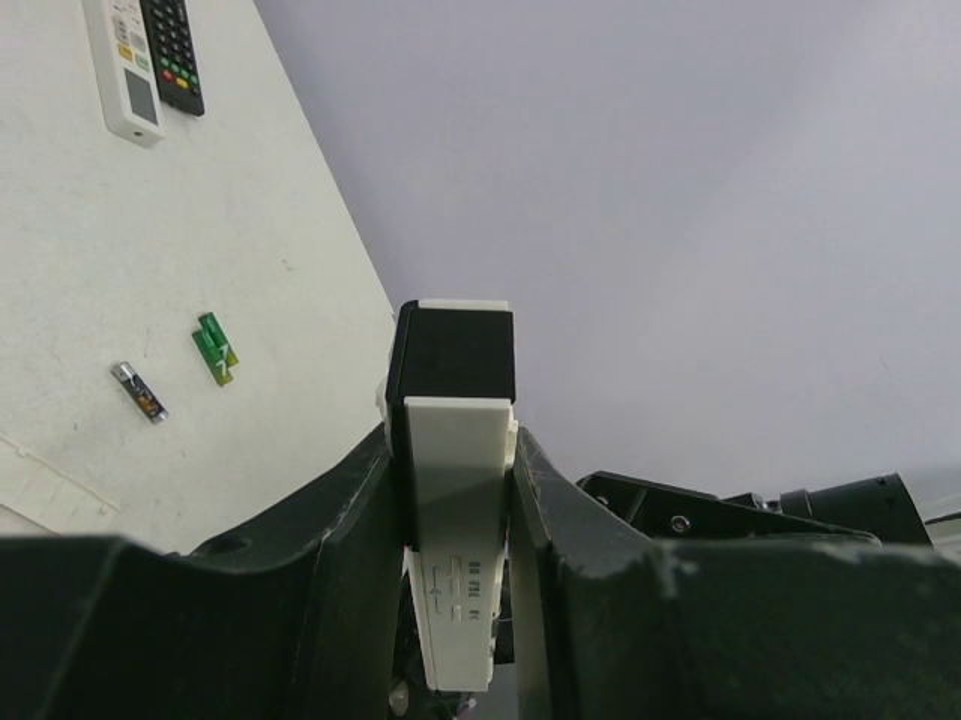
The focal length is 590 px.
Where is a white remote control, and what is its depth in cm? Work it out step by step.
Position in the image: (128, 66)
Endpoints: (96, 77), (151, 67)
Apparent size = sqrt((151 - 96)^2 + (77 - 67)^2) = 56 px
True size ≈ 4.0 cm
Depth = focal length * true size / apparent size = 590 * 4.0 / 56 = 42.1 cm
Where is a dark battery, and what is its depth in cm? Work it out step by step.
Position in the image: (125, 374)
Endpoints: (116, 363), (162, 421)
Apparent size = sqrt((162 - 116)^2 + (421 - 363)^2) = 74 px
True size ≈ 4.4 cm
Depth = focal length * true size / apparent size = 590 * 4.4 / 74 = 35.1 cm
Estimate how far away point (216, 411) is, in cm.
42.3
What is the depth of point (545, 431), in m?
0.81
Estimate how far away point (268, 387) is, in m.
0.48
